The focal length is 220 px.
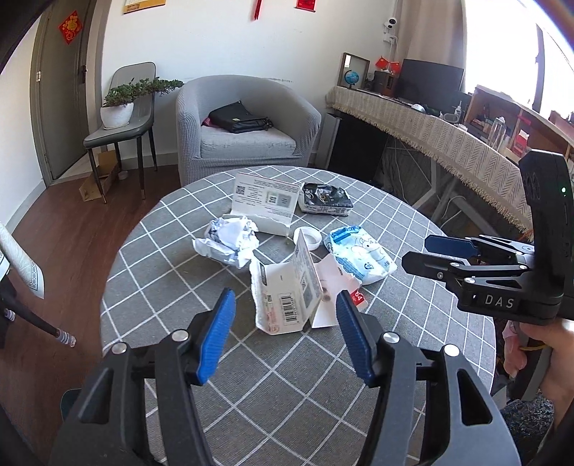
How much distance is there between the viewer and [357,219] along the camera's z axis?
30.5cm

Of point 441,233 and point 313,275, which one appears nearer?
point 313,275

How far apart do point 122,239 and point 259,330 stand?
1.04 meters

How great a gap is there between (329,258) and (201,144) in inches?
35.22

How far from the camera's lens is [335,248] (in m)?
0.23

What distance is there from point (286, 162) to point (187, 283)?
3.332 ft

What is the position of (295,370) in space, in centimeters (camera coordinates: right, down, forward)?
(0.8, 9.8, 14.3)

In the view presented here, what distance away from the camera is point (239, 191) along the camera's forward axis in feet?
0.82

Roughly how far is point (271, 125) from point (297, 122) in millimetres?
199

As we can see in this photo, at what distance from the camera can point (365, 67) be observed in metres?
1.27

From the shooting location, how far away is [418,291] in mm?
216

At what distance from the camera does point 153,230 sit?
0.22 meters

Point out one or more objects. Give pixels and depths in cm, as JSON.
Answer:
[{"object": "torn white-and-red card package", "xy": [287, 294], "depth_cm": 19.4}]

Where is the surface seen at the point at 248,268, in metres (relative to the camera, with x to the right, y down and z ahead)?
(-0.035, 0.030, 0.210)

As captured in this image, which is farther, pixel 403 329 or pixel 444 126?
pixel 444 126

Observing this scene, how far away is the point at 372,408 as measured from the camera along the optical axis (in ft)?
0.40

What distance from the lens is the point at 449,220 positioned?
93.8cm

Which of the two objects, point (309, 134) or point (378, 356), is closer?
point (378, 356)
